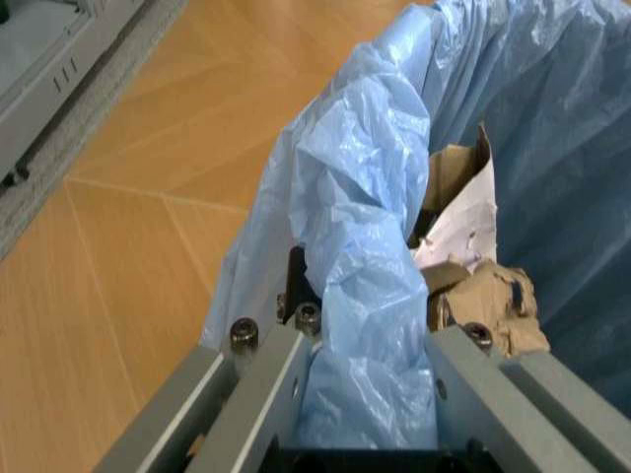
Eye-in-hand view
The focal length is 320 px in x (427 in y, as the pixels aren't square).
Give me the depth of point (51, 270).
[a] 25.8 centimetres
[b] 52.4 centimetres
b
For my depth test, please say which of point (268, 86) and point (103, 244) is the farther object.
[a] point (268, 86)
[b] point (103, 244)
a
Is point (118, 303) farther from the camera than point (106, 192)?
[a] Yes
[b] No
b
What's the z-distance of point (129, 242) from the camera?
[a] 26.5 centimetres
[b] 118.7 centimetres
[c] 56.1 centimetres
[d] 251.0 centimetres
c
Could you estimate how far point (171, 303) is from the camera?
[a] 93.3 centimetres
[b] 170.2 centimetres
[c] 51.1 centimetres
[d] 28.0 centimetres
c
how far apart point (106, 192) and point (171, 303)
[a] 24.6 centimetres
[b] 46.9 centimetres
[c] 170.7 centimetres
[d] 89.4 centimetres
a
